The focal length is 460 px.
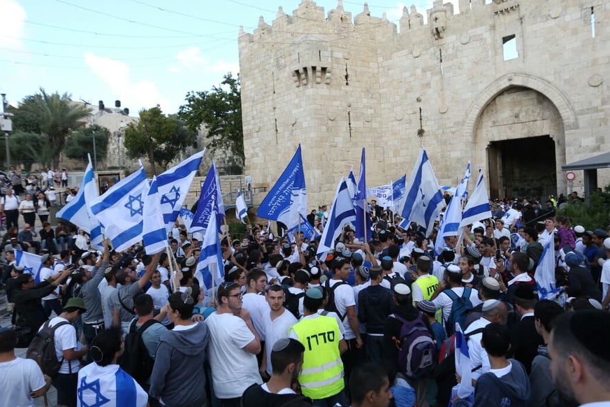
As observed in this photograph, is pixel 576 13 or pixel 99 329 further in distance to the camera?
pixel 576 13

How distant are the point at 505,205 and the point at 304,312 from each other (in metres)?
15.9

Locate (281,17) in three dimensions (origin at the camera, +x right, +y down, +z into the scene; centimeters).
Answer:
(-114, -909, 2278)

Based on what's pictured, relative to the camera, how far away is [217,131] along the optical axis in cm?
3393

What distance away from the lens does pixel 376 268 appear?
5.07 m

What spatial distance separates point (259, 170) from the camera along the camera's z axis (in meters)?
24.7

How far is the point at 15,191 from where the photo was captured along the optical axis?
60.6 ft

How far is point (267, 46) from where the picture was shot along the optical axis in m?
23.7

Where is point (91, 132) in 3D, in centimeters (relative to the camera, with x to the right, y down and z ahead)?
(-2035, -680, 4514)

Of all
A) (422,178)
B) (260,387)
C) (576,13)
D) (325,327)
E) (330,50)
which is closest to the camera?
(260,387)

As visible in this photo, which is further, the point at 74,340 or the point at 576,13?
the point at 576,13

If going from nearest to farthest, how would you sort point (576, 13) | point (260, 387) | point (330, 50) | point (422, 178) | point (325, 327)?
point (260, 387) → point (325, 327) → point (422, 178) → point (576, 13) → point (330, 50)

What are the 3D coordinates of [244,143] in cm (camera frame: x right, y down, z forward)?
(-329, -330, 2570)

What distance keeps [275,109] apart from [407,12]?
25.5 ft

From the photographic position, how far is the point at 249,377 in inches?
157

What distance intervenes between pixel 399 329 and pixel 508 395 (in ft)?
5.02

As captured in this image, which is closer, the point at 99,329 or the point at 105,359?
the point at 105,359

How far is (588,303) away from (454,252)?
3.95m

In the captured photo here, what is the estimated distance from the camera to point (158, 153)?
4390 centimetres

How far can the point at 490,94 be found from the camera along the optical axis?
1897cm

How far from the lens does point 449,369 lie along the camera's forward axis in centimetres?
401

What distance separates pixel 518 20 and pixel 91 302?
18.4 metres

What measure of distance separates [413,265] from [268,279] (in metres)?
2.54
